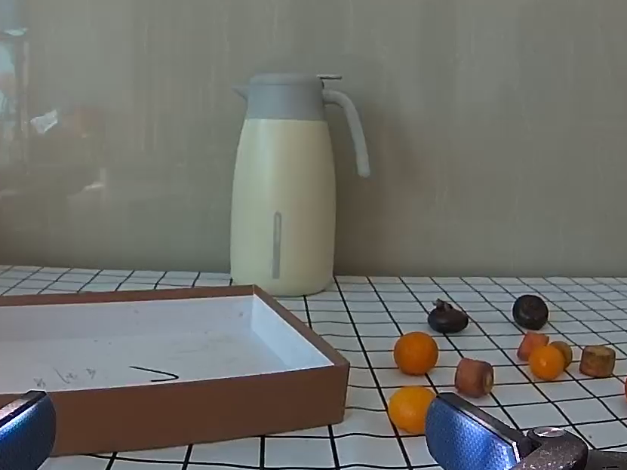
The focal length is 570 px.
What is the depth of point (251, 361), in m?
0.50
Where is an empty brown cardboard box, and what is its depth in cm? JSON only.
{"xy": [106, 403], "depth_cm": 34.1}
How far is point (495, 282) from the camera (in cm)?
77.3
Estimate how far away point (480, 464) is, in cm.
10.7
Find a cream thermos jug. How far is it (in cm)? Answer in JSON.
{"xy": [283, 193], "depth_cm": 67.4}
